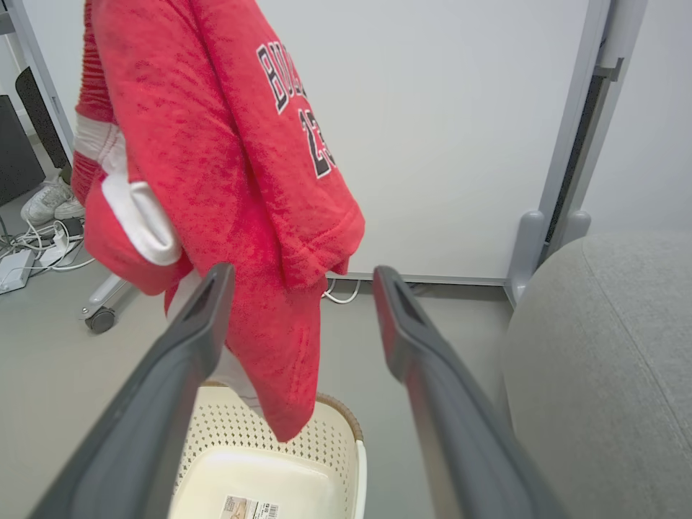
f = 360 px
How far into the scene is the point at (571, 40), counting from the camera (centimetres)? 54.3
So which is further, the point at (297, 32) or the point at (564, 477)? point at (297, 32)
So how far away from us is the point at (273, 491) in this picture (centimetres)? 49.6
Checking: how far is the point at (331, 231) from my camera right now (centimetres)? 14.2
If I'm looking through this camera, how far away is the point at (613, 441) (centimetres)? 27.4
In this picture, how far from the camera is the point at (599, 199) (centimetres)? 67.9
